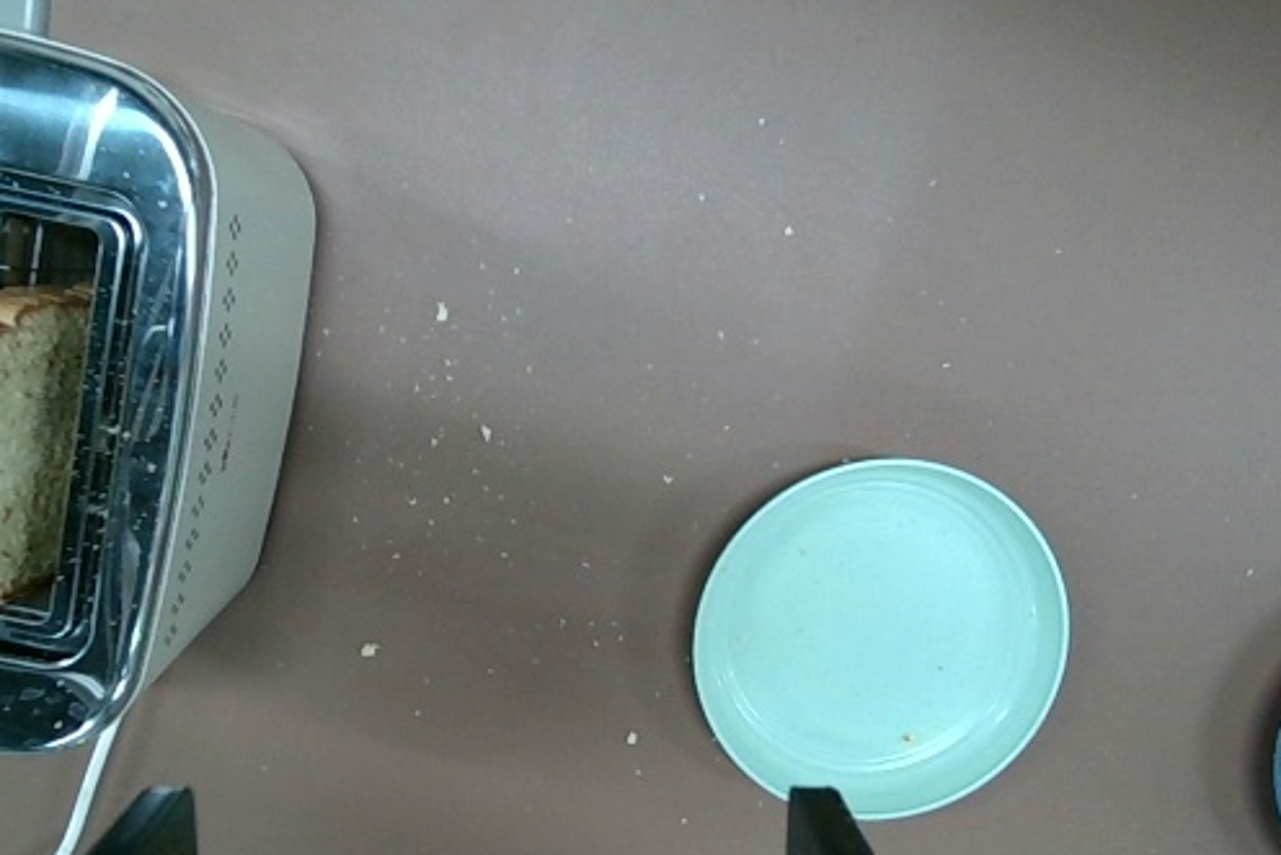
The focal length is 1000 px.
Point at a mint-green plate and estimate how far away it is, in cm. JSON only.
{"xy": [879, 631], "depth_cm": 53.9}
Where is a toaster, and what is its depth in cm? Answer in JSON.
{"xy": [65, 171], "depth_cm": 32.1}
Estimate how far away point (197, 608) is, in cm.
41.6
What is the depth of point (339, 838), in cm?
55.7
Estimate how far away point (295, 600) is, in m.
0.535
